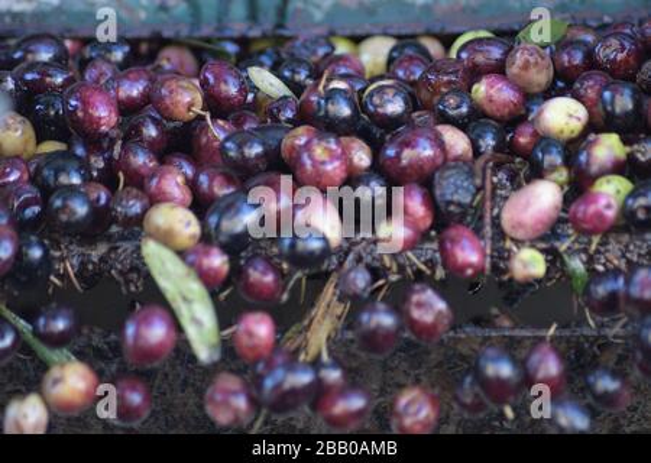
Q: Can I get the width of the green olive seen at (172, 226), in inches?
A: 0.5 in
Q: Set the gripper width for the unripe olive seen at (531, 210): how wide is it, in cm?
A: 1.6 cm
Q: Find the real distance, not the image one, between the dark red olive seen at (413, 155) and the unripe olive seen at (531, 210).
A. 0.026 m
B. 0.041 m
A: B
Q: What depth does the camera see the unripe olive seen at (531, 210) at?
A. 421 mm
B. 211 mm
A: A
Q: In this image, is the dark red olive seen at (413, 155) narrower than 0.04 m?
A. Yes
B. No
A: A
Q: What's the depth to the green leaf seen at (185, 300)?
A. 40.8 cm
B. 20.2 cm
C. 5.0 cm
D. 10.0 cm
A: A
